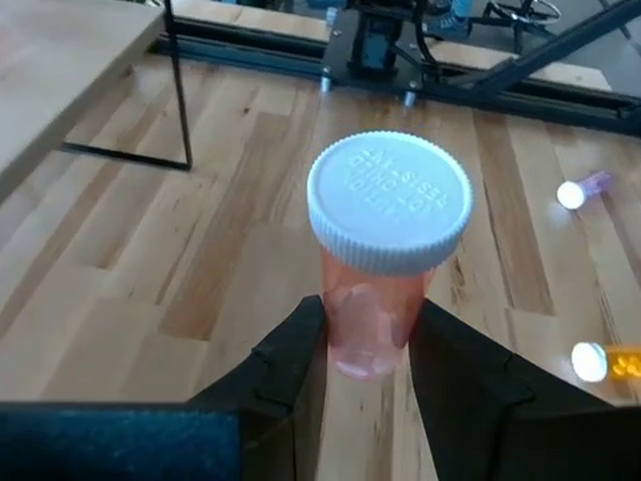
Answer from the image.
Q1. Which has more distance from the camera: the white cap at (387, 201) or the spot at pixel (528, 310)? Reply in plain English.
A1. Of the two, the spot at pixel (528, 310) and the white cap at (387, 201), the farther is the spot at pixel (528, 310).

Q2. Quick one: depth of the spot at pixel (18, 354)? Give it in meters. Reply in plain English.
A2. The estimated depth of the spot at pixel (18, 354) from the camera is 0.289 m.

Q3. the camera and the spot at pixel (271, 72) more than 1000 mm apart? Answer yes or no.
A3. No.

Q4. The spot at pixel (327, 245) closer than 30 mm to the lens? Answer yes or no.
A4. No.

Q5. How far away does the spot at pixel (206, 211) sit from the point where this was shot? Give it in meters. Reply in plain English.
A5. The distance between the lens and the spot at pixel (206, 211) is 0.388 m.

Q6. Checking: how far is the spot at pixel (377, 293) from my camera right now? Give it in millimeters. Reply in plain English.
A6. The spot at pixel (377, 293) sits 77 mm from the camera.

